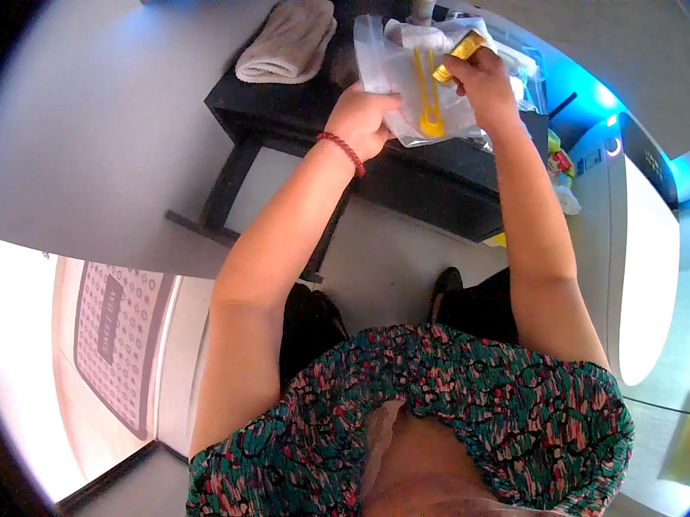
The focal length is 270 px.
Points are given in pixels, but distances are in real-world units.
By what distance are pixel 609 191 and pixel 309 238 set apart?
0.660m

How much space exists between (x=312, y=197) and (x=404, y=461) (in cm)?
24.3

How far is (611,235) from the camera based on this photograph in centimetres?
34.6

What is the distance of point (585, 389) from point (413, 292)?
60.3 cm

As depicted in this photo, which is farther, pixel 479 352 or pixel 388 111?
pixel 388 111

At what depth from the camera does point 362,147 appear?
0.828 ft

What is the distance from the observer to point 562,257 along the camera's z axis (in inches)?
8.83

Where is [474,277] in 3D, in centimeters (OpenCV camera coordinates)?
(36.8, 5.6, 69.6)

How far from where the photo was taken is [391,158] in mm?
703

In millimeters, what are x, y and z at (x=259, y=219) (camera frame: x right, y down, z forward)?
(-84, -37, 249)

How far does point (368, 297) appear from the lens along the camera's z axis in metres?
0.738

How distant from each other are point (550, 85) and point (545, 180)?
0.502 m

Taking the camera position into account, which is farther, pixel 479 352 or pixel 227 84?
pixel 227 84

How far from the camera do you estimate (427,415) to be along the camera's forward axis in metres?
0.192

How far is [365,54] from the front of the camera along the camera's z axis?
0.250 meters

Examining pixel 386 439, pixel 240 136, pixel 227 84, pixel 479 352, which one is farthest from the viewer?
pixel 240 136

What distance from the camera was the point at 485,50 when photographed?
197 millimetres

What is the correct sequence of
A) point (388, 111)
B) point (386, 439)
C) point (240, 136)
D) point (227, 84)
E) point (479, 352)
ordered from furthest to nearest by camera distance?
point (240, 136)
point (227, 84)
point (388, 111)
point (479, 352)
point (386, 439)

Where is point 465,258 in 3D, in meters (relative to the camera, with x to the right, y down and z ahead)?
(0.344, 0.001, 0.711)

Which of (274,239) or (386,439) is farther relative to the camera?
(274,239)

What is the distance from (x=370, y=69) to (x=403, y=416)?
0.367 metres

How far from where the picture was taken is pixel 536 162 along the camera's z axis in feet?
0.684

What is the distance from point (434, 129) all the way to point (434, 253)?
49.8cm
